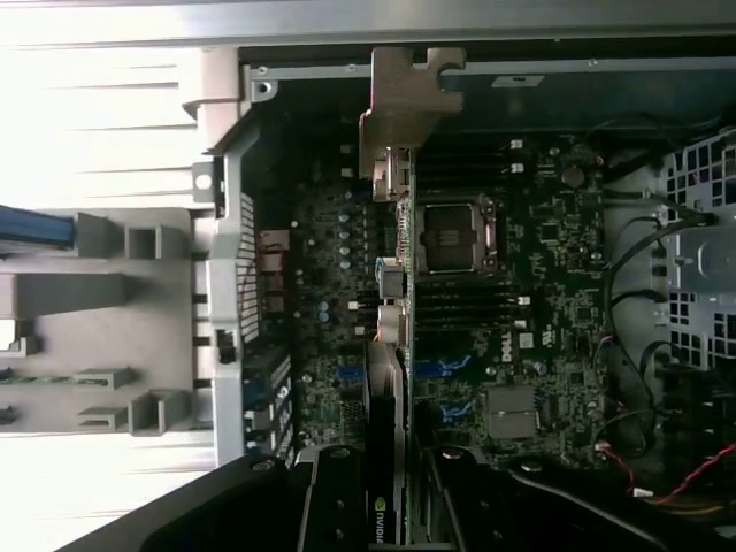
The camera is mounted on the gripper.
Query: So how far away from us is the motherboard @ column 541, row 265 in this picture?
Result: 40.6 cm
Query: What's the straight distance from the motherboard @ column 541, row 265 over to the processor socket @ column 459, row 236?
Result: 7.9 cm
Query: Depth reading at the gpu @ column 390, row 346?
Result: 15.3 cm
